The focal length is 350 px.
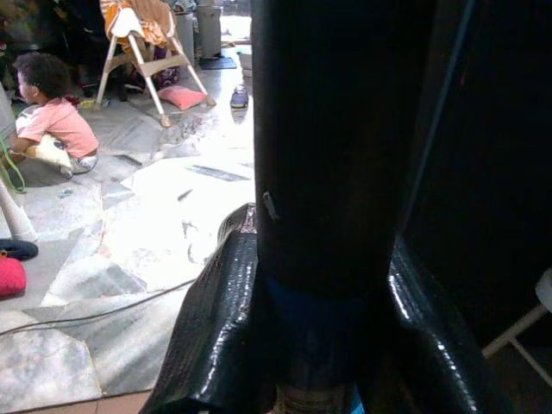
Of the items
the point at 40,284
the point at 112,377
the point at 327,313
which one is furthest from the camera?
the point at 40,284

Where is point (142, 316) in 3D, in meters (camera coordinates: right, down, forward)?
(-0.392, 0.327, 1.010)

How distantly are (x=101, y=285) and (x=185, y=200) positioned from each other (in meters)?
0.52

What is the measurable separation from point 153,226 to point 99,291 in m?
0.34

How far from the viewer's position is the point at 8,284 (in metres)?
1.04

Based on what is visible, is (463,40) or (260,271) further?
(463,40)

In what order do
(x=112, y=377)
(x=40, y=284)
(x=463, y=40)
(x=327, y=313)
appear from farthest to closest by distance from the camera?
(x=40, y=284) > (x=112, y=377) > (x=463, y=40) > (x=327, y=313)

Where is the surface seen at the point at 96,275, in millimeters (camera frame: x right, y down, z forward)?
(-594, 234, 1138)

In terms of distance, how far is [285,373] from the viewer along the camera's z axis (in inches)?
2.71

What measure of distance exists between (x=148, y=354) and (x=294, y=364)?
38.82 inches

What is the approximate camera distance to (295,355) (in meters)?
0.07

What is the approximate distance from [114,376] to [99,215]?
730 mm

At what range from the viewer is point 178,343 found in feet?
0.18

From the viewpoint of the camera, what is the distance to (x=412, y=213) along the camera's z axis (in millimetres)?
716

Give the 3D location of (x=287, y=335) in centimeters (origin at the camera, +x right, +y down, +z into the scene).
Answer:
(0.2, 2.4, 6.4)

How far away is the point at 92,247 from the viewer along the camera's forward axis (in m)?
1.25

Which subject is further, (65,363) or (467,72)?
(65,363)

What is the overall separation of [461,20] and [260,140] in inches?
23.51

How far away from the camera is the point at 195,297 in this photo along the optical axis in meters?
0.06

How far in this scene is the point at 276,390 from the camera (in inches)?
2.81

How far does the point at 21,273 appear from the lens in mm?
1083

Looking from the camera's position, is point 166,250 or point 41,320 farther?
point 166,250
